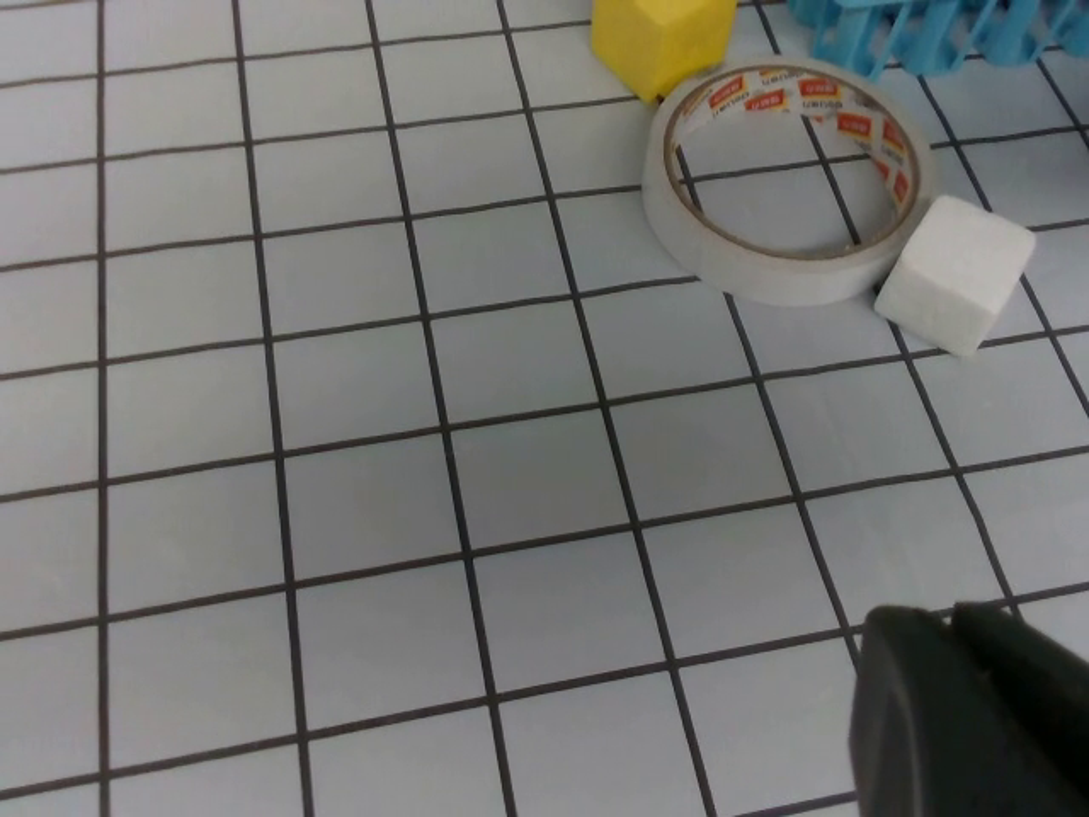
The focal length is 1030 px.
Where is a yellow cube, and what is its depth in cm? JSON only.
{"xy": [655, 43], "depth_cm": 36.0}
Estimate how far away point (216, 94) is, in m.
0.380
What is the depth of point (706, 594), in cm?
29.3
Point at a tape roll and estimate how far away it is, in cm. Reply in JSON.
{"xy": [810, 89], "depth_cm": 37.5}
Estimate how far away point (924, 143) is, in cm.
35.1
